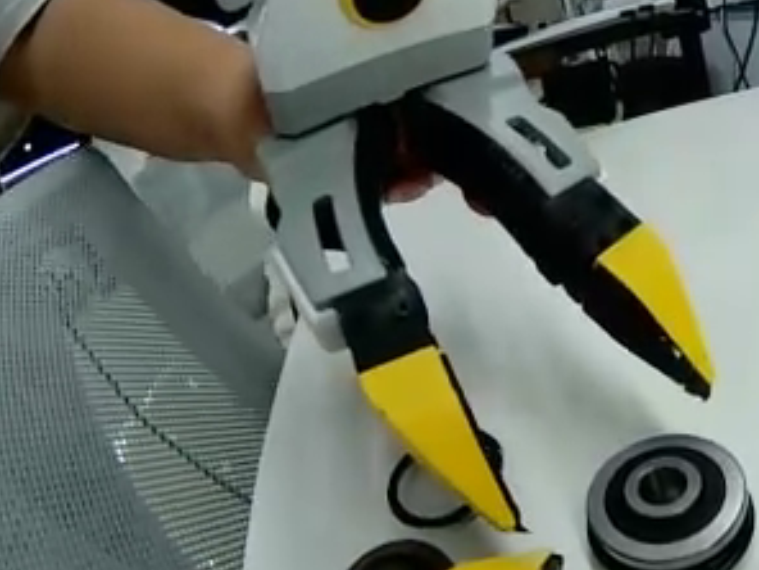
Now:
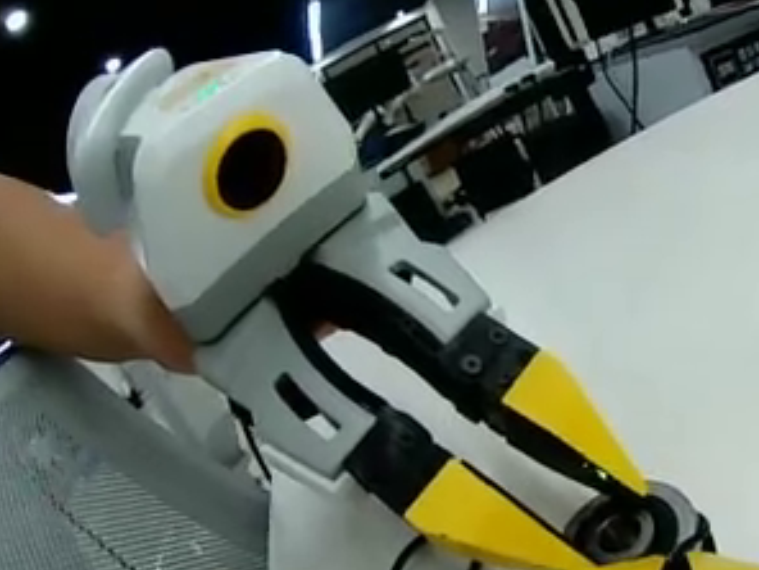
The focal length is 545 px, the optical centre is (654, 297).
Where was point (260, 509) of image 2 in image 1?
[273, 365]
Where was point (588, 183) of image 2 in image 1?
[684, 123]
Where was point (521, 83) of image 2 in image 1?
[638, 11]
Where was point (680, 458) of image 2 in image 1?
[734, 423]
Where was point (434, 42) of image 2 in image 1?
out of view
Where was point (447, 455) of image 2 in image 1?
moved
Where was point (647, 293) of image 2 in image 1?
[729, 248]
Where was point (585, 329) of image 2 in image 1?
hidden
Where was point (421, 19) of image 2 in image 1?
out of view
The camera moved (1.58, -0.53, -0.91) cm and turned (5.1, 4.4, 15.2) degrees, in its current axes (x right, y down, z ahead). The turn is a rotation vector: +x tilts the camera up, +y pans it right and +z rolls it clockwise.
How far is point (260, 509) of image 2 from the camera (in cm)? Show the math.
In image 1: (273, 365)
Lens distortion: too large to triangulate
Depth by eye ≈ 25.6 cm
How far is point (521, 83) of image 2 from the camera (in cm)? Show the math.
In image 1: (638, 11)
Lens distortion: too large to triangulate
Depth by eye ≈ 64.2 cm
